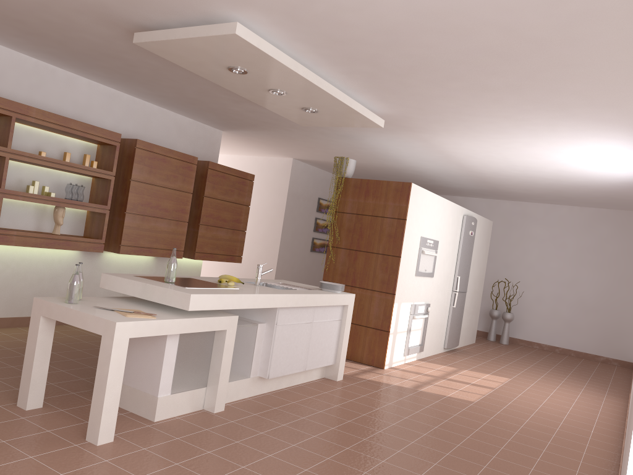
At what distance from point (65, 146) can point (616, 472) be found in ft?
17.5

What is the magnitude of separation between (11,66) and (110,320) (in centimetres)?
323

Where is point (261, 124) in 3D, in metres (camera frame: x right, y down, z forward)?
(-0.64, -1.33, 6.45)

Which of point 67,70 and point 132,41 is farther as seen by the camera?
point 67,70

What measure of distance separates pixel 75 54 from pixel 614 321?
8.55 meters

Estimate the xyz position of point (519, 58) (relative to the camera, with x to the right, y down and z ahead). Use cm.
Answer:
(123, -109, 332)

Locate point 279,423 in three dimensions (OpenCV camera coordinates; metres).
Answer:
(-0.25, 1.22, 3.60)

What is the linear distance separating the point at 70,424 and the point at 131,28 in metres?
2.62

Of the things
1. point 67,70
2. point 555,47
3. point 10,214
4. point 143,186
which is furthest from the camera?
point 143,186

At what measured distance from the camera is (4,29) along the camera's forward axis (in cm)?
429

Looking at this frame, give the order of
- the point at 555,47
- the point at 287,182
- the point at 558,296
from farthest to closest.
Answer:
1. the point at 558,296
2. the point at 287,182
3. the point at 555,47

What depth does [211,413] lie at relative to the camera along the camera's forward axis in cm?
360

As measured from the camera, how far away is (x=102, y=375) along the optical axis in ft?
9.38

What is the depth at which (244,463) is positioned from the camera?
289cm

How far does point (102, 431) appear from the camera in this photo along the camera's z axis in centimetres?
285

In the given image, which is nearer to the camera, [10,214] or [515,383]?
[10,214]

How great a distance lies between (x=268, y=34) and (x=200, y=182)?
11.0 feet

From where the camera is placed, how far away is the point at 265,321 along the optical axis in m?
4.16

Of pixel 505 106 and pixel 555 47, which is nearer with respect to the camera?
pixel 555 47

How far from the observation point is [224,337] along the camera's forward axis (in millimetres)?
3616

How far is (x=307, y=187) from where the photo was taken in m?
9.18

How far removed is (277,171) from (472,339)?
13.6 ft

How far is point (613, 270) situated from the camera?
893cm
